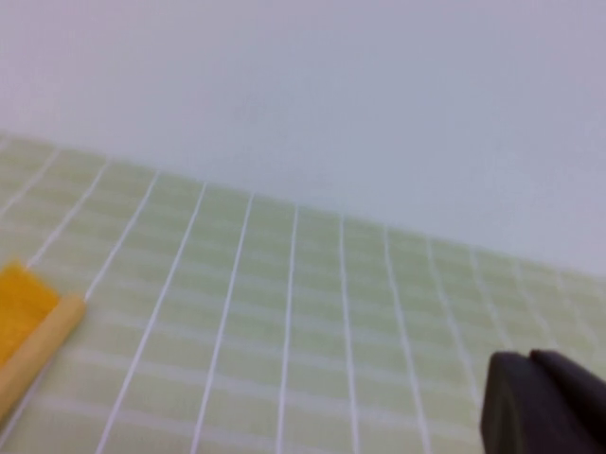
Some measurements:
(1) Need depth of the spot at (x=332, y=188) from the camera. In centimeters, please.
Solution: Around 57.3 cm.
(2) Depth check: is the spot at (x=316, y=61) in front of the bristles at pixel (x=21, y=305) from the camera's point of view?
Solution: no
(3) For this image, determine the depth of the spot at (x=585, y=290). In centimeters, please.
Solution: 61.8 cm or so.
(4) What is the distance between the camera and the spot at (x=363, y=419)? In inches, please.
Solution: Depth: 14.6 in.
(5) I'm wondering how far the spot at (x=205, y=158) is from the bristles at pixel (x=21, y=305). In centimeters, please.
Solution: About 24.8 cm.
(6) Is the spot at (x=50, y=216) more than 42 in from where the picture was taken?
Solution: no
